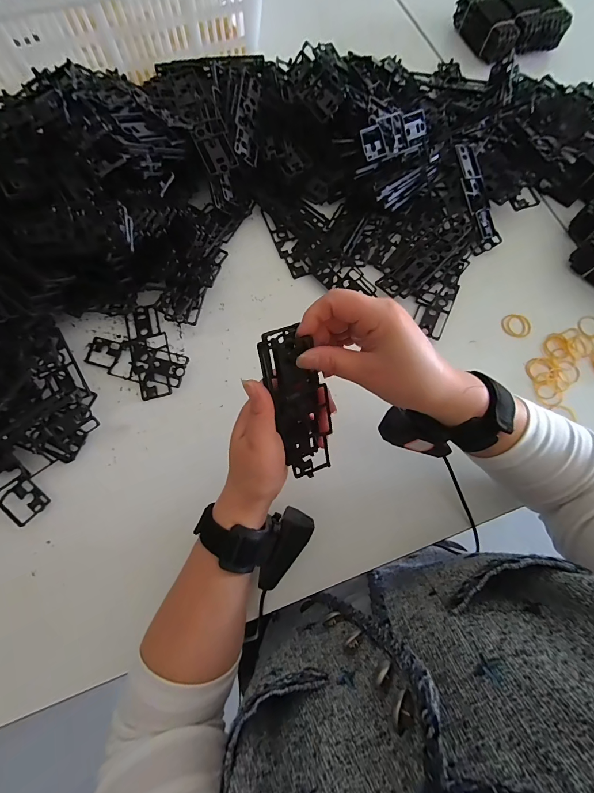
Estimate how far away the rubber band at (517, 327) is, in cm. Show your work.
Opposite edges: (501, 326), (531, 326)
Physical size ≈ 3.8 cm
Apparent size = 531 − 501 = 30 px
Focal length ≈ 330 px
Distance from the camera = focal length × physical size / apparent size = 330 × 3.8 / 30 = 41.8 cm
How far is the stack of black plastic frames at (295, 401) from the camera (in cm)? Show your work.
Opposite edges: (277, 329), (319, 471)
Physical size ≈ 12.0 cm
Apparent size = √((319 − 277)² + (471 − 329)²) = 148 px
Distance from the camera = focal length × physical size / apparent size = 330 × 12.0 / 148 = 26.8 cm
